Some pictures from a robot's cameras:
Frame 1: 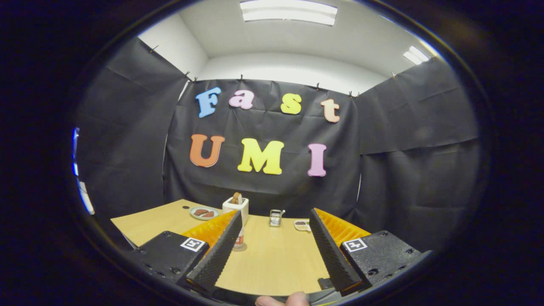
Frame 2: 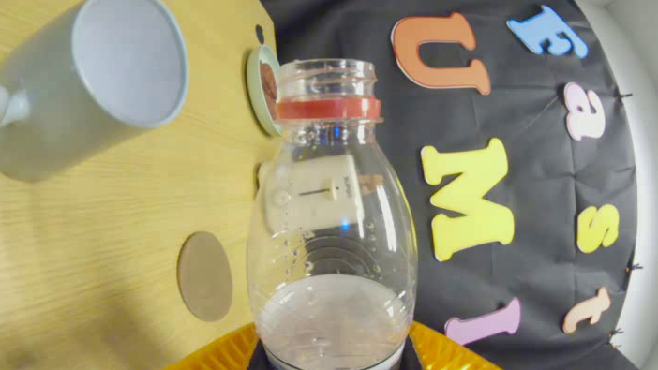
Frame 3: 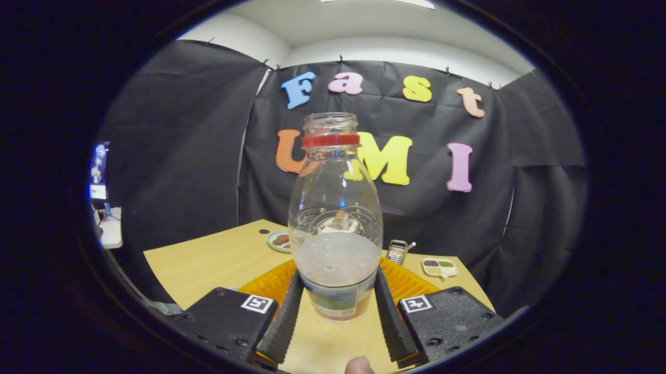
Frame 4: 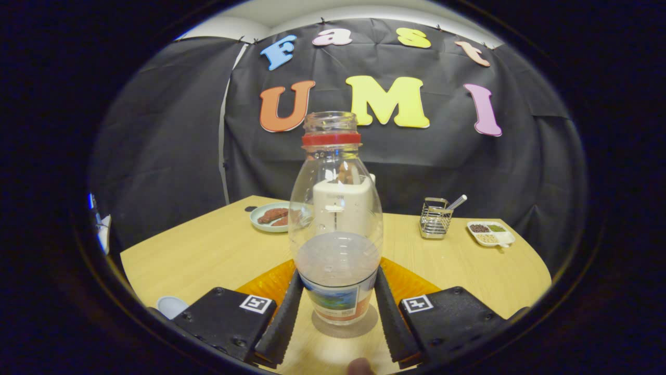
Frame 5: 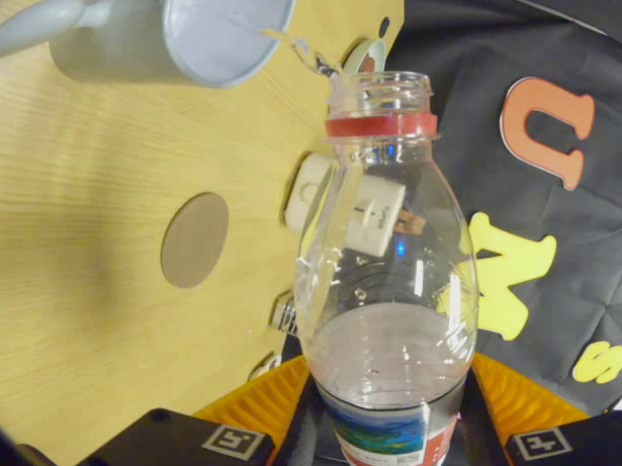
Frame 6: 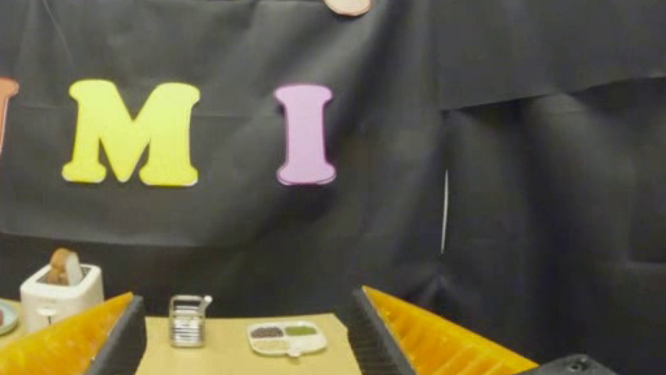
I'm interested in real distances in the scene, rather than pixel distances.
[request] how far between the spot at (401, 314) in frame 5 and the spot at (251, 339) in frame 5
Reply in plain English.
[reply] The distance is about 61.0cm.
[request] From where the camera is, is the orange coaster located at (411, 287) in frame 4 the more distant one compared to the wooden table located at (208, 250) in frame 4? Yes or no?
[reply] no
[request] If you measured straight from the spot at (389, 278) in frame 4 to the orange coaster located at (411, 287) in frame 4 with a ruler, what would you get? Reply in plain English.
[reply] 2.0cm
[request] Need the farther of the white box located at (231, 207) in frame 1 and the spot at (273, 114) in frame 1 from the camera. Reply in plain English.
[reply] The spot at (273, 114) in frame 1 is deeper.
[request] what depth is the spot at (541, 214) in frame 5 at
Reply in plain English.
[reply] It's 75.6cm away.
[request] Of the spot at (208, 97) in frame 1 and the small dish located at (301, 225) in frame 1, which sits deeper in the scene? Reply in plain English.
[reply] The spot at (208, 97) in frame 1.
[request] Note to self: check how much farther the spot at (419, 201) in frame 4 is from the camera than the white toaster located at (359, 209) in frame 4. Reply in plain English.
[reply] by 53.4cm
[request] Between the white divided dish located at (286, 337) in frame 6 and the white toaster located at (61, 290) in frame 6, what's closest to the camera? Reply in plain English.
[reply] The white toaster is closer.
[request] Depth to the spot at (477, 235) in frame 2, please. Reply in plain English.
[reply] Depth: 84.1cm.
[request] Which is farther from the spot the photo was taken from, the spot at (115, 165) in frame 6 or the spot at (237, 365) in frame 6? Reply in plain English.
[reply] The spot at (115, 165) in frame 6 is further.
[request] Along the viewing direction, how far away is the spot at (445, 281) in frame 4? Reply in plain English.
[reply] The spot at (445, 281) in frame 4 sits about 23.7cm away.
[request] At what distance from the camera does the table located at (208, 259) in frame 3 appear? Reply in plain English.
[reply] It's roughly 46.7cm from the lens.
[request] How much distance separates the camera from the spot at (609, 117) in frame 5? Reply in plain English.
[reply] The depth is 67.5cm.
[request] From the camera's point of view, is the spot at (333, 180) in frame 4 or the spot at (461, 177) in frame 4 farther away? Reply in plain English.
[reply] The spot at (461, 177) in frame 4 is more distant.
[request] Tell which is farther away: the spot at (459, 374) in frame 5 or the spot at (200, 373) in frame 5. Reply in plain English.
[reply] It would be the spot at (200, 373) in frame 5.
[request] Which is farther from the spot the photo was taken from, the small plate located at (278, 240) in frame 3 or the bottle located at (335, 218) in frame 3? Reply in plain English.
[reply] The small plate, by depth.
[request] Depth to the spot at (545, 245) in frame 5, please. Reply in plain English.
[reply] Its depth is about 76.3cm.
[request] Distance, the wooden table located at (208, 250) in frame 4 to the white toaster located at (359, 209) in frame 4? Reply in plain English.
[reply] Around 48.4cm.
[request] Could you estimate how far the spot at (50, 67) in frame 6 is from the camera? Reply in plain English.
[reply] 92.8cm, roughly.
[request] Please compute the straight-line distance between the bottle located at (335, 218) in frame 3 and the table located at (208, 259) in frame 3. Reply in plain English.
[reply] About 68.6cm.
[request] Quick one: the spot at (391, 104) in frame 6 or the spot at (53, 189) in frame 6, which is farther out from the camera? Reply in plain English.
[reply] The spot at (391, 104) in frame 6 is farther.
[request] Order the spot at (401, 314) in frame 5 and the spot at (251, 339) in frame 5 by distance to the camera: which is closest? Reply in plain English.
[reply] The spot at (401, 314) in frame 5, by the look of it.
